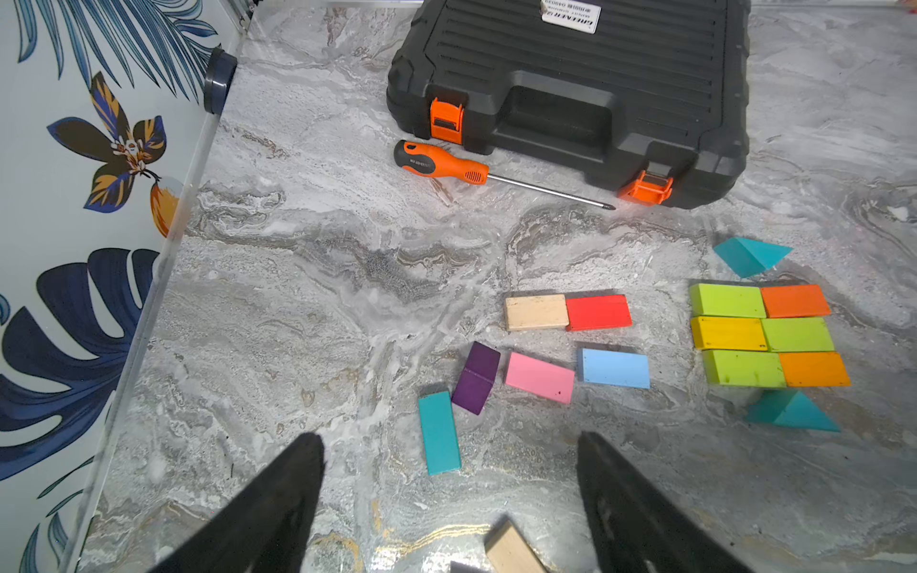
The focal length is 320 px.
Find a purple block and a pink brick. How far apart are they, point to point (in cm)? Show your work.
Purple block: pixel (473, 390), depth ~ 29.2 cm
Pink brick: pixel (536, 376), depth ~ 29.7 cm
Gap across the image ~ 6.0 cm
Depth gap = 29.7 - 29.2 = 0.5 cm
Total distance = sqrt(gap across the image**2 + depth gap**2) = sqrt(6.0**2 + 0.5**2) = 6.0 cm
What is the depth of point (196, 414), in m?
0.305
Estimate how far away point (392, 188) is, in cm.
38.0
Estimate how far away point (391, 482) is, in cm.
28.6
